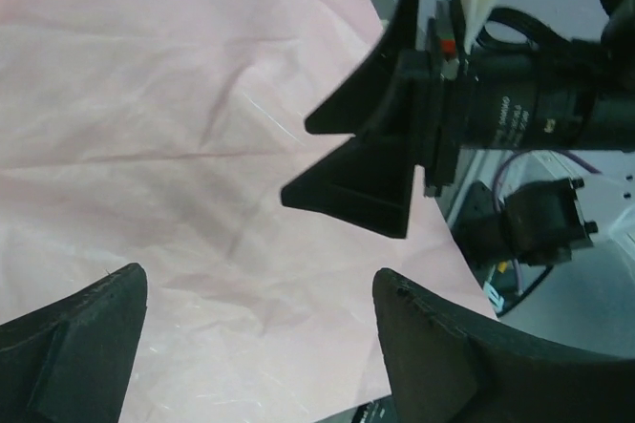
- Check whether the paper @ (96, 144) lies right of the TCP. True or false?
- False.
